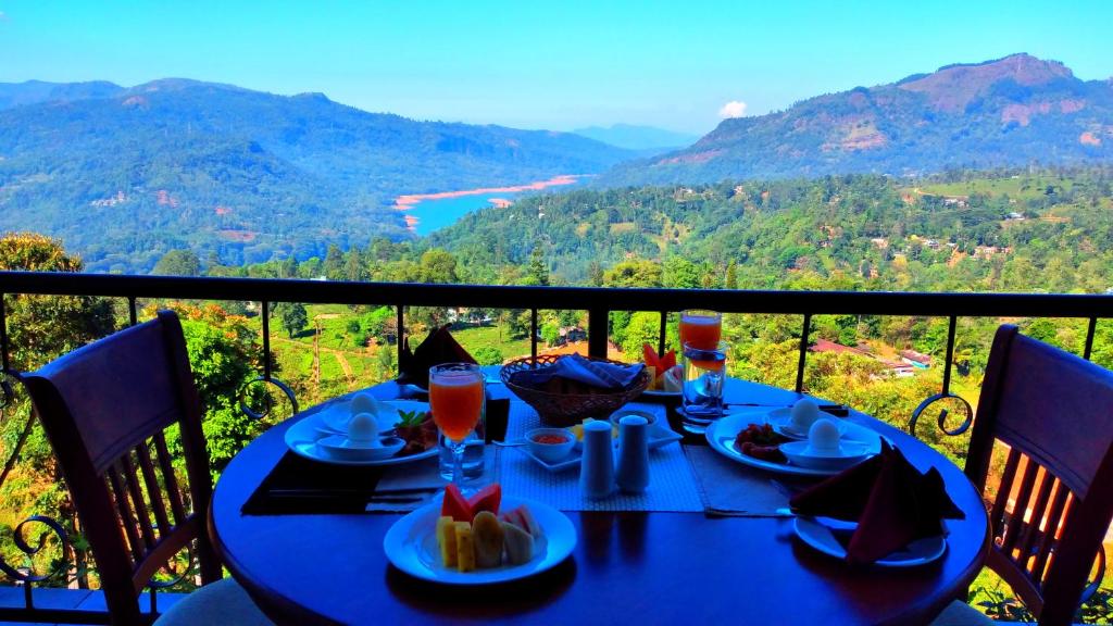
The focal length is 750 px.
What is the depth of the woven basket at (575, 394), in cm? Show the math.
Endpoints: (501, 381), (648, 372)
Real size ≈ 27.1 cm
Size in the image = √((648 - 501)² + (381 - 372)²) = 147 px
Distance = focal length · real size / size in the image = 750 · 27.1 / 147 = 138.3 cm
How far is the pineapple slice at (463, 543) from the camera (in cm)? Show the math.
Endpoints: (463, 521), (466, 571)
Real size ≈ 6.0 cm
Size in the image = √((466 - 463)² + (571 - 521)²) = 50 px
Distance = focal length · real size / size in the image = 750 · 6.0 / 50 = 90.0 cm
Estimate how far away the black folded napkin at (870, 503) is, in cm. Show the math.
Endpoints: (790, 503), (964, 516)
Real size ≈ 22.3 cm
Size in the image = √((964 - 790)² + (516 - 503)²) = 174 px
Distance = focal length · real size / size in the image = 750 · 22.3 / 174 = 96.1 cm
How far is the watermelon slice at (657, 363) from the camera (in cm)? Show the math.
Endpoints: (650, 344), (650, 388)
Real size ≈ 9.8 cm
Size in the image = 388 - 344 = 44 px
Distance = focal length · real size / size in the image = 750 · 9.8 / 44 = 167.0 cm
